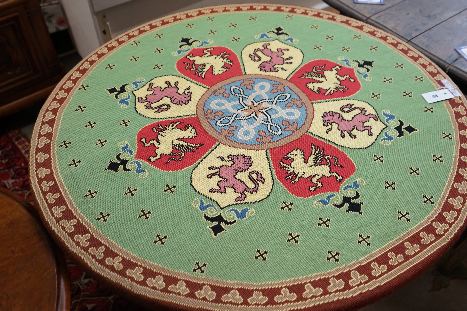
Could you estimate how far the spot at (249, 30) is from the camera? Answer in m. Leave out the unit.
1.42

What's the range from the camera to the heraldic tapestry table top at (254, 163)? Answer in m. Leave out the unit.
1.11

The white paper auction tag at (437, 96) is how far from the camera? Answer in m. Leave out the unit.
1.24

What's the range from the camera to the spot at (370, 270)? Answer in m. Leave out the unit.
0.96

